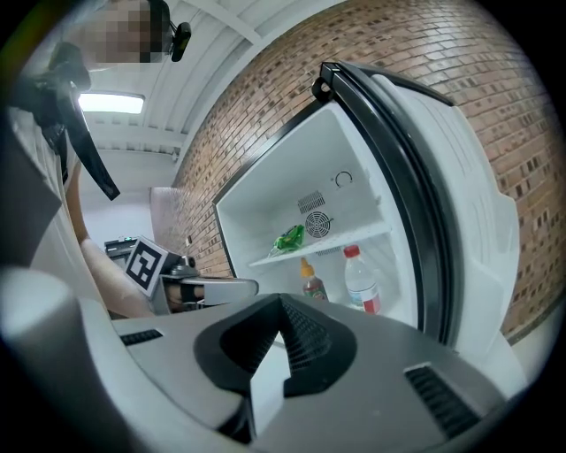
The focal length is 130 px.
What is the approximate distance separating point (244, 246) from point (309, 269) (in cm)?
20.1

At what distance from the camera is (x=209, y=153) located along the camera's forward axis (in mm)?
1011

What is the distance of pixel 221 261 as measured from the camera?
106.4 cm

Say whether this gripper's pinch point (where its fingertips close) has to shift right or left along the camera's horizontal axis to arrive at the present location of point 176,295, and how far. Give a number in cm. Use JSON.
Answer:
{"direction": "left", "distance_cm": 12.8}

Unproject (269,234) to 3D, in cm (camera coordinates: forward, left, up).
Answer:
(48.3, 4.5, -2.8)

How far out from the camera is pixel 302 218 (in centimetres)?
43.8

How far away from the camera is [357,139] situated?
141mm

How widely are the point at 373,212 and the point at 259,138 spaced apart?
0.70 m

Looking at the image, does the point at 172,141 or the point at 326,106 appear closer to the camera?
the point at 326,106

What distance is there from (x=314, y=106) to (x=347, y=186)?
232 millimetres

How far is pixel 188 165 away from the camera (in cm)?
131.7

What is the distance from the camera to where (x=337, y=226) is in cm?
36.8

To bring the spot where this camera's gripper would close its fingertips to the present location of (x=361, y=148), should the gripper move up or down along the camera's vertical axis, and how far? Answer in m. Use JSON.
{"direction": "up", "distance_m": 0.154}

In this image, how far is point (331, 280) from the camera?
0.40 metres

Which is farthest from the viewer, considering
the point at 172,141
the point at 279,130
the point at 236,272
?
the point at 172,141

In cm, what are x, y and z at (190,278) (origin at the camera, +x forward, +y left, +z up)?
(15.7, 12.6, -7.2)

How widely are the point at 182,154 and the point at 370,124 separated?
2.09 metres

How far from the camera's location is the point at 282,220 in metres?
0.49

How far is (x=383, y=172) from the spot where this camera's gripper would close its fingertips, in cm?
17.3

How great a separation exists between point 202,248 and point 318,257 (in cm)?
126.6

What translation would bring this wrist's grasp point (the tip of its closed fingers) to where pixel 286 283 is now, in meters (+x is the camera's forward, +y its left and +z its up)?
(0.352, -0.023, -0.154)

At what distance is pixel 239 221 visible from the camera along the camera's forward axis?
1.343 feet

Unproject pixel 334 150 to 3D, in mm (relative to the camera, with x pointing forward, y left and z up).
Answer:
(260, -117, 166)

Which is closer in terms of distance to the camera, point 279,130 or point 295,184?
point 279,130

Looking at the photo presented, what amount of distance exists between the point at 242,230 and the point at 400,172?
394 millimetres

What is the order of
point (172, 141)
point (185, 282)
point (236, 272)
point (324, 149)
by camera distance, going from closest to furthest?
point (185, 282), point (324, 149), point (236, 272), point (172, 141)
